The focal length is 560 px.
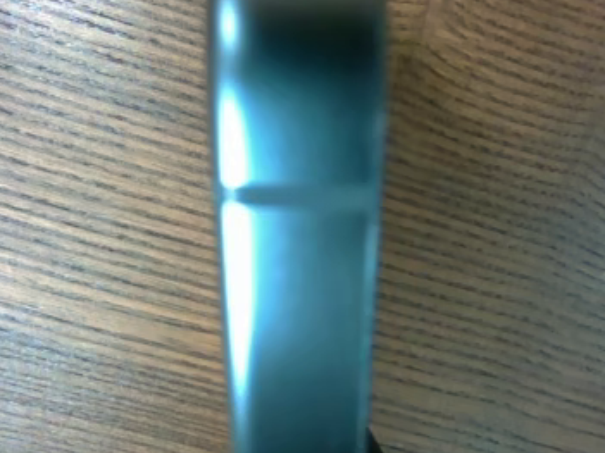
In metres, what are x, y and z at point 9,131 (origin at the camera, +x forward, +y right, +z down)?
(0.105, -0.054, -0.017)

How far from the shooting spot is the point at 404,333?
4.51 inches

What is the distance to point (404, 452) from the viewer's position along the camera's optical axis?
0.123 meters

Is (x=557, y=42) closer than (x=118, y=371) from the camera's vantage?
Yes

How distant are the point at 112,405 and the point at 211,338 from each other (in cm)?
2.8

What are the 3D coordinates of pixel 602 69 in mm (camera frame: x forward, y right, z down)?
(99, 54, -28)

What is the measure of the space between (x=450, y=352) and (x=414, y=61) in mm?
59

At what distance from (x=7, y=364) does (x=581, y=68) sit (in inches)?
5.05

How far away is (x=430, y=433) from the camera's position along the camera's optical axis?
0.121 metres

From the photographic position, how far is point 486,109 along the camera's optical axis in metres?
0.102

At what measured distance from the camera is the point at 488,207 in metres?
0.107

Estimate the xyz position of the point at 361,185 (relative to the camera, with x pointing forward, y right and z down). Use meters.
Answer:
(0.044, 0.005, -0.003)

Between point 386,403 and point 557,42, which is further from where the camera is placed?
point 386,403

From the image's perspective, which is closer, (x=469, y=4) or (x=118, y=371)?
(x=469, y=4)

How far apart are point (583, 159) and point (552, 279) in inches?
0.96

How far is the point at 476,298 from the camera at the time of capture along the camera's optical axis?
11.2 cm

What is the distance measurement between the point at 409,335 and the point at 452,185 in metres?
0.032

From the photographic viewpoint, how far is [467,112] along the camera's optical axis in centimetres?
10.2

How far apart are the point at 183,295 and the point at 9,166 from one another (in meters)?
0.041

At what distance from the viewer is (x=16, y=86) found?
10.3 cm

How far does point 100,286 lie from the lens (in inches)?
4.47
